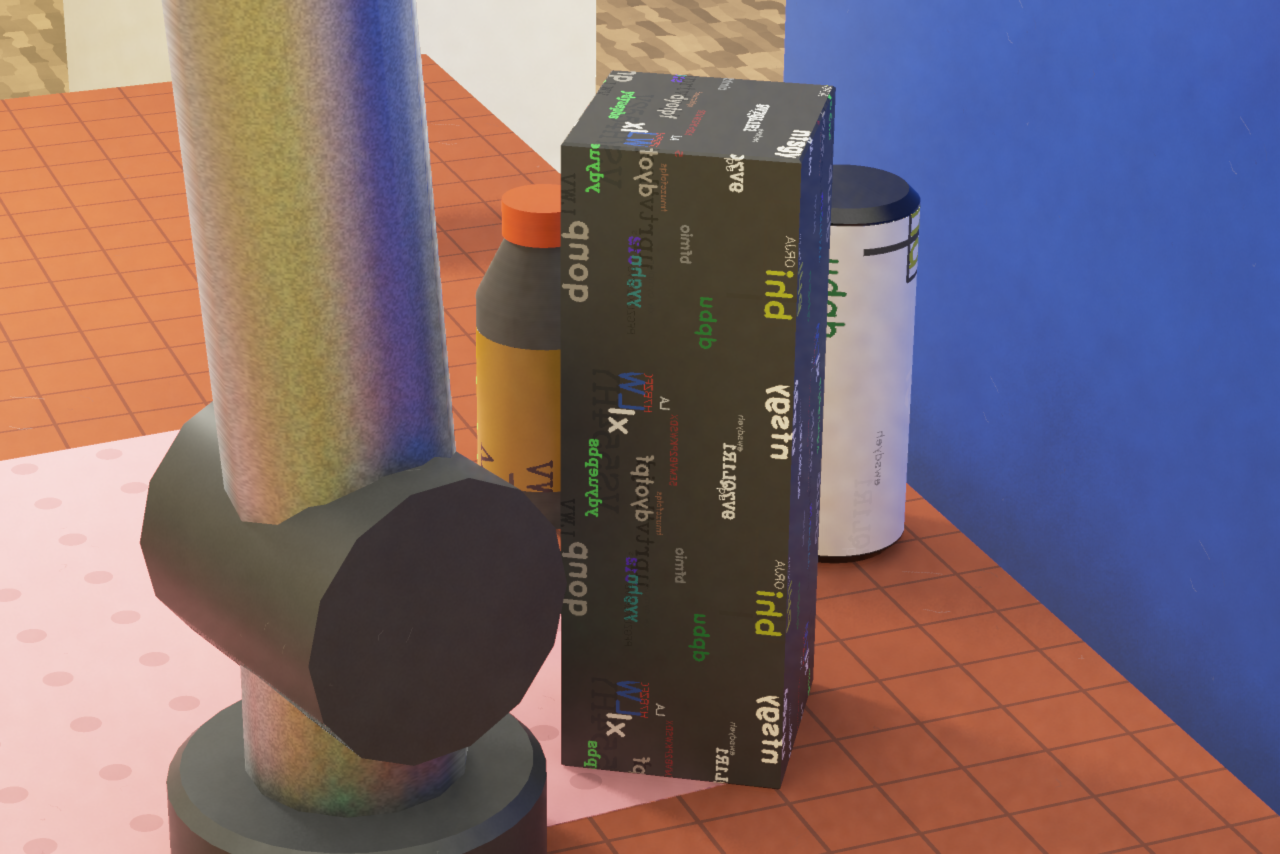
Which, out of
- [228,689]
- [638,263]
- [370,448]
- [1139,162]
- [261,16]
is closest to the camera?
[261,16]

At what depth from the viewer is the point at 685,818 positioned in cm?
92.4

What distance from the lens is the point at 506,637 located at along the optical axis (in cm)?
84.3

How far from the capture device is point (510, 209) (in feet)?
3.51

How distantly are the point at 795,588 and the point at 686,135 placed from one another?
14.9 cm

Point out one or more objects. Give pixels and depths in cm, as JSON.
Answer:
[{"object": "box", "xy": [692, 421], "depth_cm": 89.4}]

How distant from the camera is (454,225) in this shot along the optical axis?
139.0cm

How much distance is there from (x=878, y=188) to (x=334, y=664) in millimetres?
322

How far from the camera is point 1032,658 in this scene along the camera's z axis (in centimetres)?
101.9

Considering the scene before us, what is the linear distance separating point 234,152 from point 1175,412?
70.0cm

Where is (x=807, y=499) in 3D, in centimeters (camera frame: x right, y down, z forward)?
(5.2, 2.2, 94.1)

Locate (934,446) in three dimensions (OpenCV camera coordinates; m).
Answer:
(0.156, 0.010, 1.616)

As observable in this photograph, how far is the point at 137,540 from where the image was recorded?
3.583 ft

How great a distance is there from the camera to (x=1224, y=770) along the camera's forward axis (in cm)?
95.4

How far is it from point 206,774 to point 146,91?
750 millimetres

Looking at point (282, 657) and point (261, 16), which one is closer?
point (261, 16)

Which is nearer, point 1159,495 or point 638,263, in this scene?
point 638,263

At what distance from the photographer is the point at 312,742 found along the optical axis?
84.8cm
